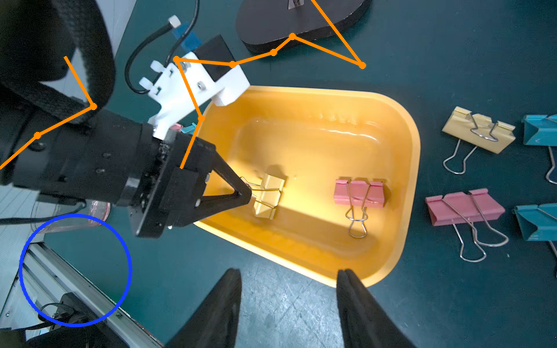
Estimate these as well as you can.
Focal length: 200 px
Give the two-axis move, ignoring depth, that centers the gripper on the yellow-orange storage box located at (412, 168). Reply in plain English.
The alignment correction needed for the yellow-orange storage box located at (412, 168) in the gripper's frame is 10.7 cm to the right and 1.7 cm up.
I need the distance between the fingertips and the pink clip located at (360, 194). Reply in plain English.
The pink clip located at (360, 194) sits 15.4 cm from the gripper's fingertips.
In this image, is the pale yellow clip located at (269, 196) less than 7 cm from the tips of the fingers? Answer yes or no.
No.
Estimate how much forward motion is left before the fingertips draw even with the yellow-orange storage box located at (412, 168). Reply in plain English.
Ignoring sideways offset, the yellow-orange storage box located at (412, 168) is ahead of the fingertips along the gripper's axis by 8.4 cm.
